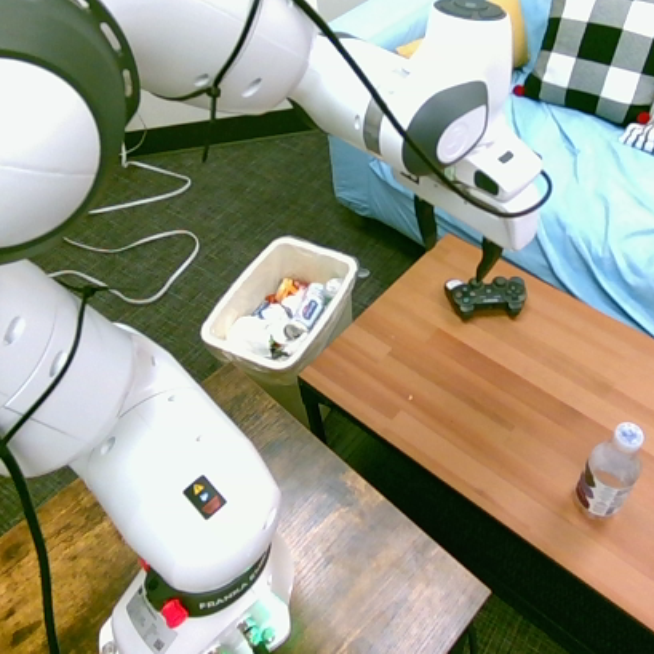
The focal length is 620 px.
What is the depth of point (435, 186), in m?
0.739
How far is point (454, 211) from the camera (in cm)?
73.9
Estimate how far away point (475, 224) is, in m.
0.724
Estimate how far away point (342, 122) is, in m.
0.583
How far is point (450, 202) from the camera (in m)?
0.736
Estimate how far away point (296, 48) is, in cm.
35.5
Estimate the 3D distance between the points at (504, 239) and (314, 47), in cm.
38.8
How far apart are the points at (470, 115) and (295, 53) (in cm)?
23.8
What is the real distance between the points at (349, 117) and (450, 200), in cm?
20.2
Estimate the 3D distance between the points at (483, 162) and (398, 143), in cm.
13.2
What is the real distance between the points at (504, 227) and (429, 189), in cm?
11.4
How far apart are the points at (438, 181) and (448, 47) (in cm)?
20.3
